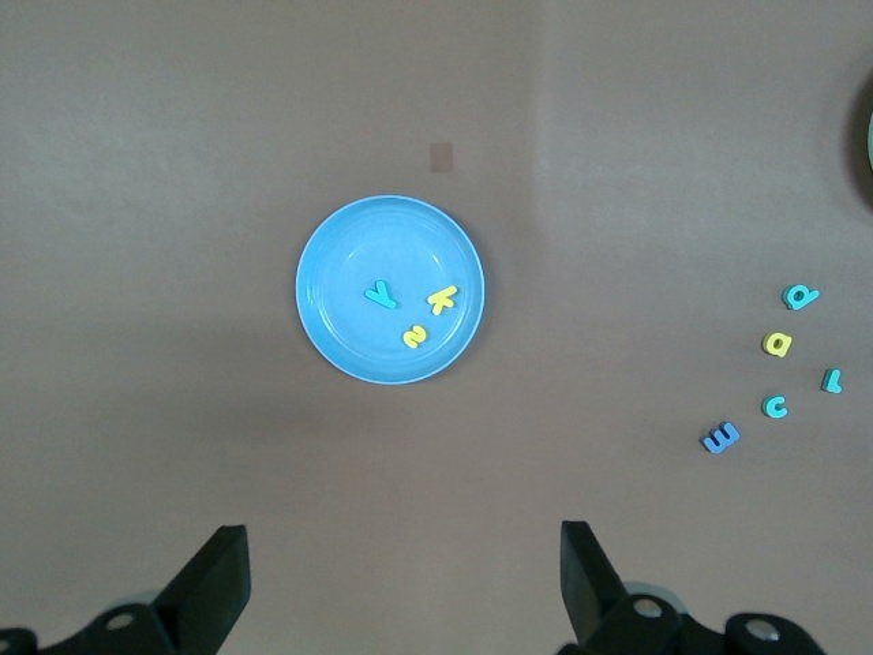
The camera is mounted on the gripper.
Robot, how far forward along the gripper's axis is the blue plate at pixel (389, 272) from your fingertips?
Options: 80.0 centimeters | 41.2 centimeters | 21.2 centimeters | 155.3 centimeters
41.2 centimeters
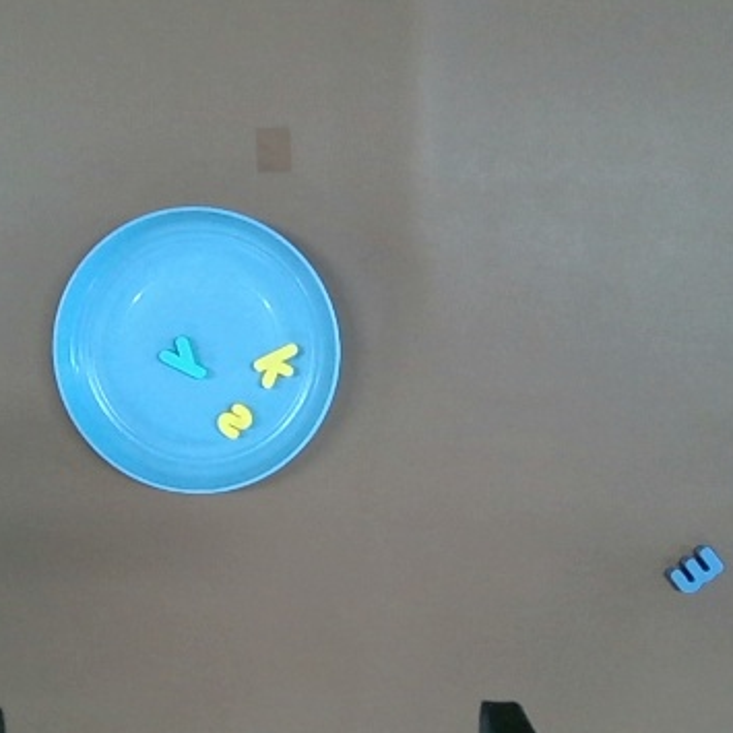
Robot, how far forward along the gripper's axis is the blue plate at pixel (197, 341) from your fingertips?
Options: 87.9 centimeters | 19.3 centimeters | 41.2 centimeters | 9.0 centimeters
41.2 centimeters
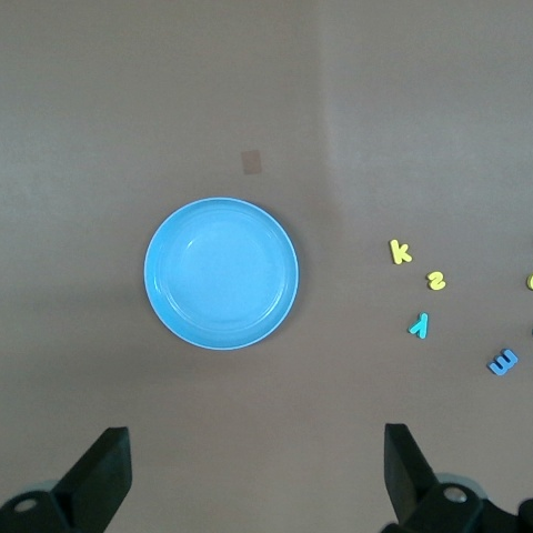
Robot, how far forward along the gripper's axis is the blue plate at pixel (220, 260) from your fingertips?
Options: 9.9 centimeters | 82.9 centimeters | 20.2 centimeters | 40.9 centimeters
40.9 centimeters
